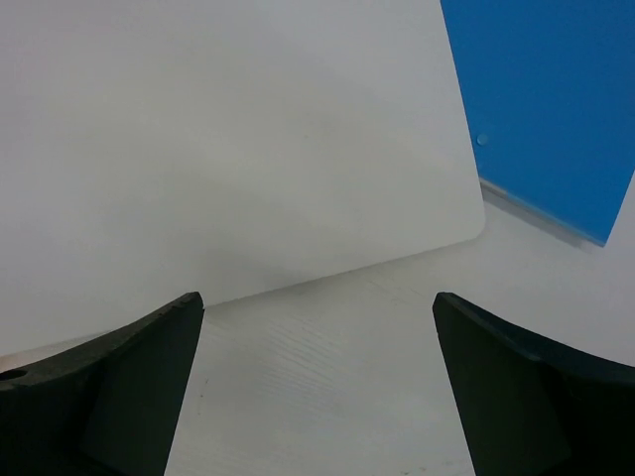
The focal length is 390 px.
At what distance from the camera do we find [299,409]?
0.809 feet

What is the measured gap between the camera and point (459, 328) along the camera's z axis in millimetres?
125

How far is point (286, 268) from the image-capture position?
0.798 ft

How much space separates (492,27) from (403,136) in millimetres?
95

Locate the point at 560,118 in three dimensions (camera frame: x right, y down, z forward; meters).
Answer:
(0.163, -0.084, 0.265)

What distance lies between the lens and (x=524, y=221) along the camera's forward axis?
27.3 cm

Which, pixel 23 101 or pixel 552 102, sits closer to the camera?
pixel 23 101

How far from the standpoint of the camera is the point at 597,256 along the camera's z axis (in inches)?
11.26

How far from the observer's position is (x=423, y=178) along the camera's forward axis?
259 mm

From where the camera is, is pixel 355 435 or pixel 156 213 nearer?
pixel 156 213

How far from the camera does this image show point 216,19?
233mm

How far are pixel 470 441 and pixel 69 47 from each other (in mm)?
274

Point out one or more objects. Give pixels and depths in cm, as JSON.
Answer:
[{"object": "blue folder", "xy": [546, 100], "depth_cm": 26.4}]

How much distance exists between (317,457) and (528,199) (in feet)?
0.720

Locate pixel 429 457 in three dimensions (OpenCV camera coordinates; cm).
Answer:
(7.3, 14.8, 26.4)

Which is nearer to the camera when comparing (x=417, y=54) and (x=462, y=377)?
(x=462, y=377)

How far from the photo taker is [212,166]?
0.234 meters

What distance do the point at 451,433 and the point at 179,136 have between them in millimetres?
264
